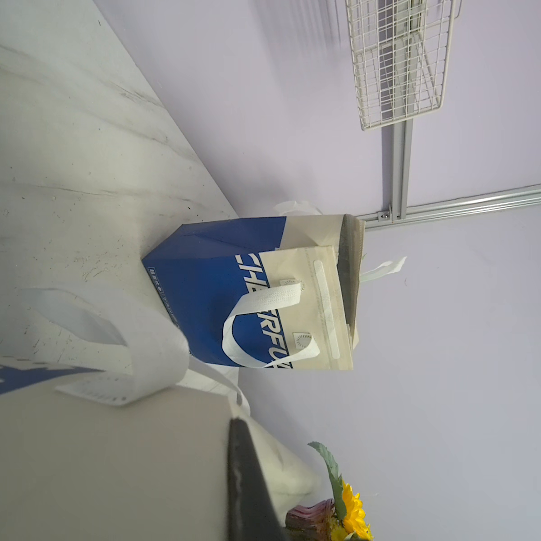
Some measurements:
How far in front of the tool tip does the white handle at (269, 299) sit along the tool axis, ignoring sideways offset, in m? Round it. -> 0.25m.
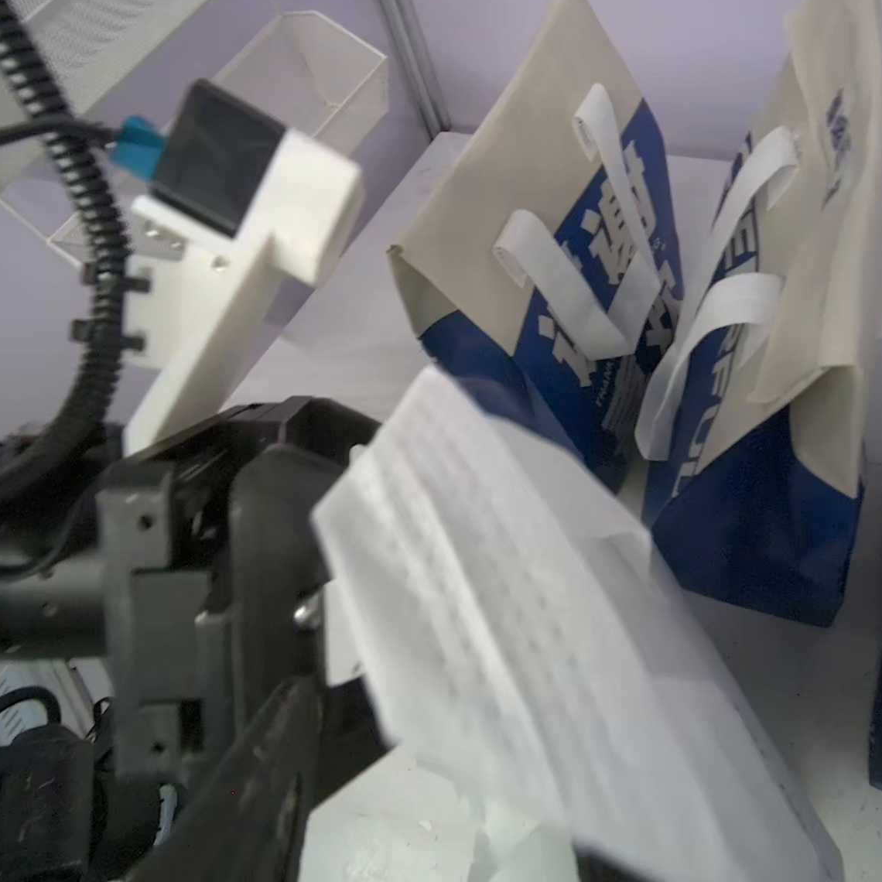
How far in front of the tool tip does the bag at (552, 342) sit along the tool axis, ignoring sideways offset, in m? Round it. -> 0.22m.
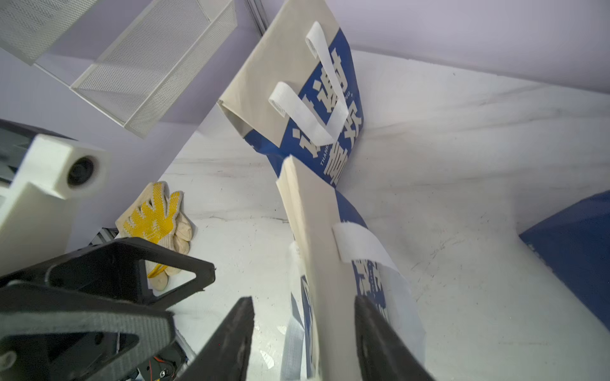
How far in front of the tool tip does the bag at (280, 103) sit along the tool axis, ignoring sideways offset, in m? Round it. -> 0.20m.
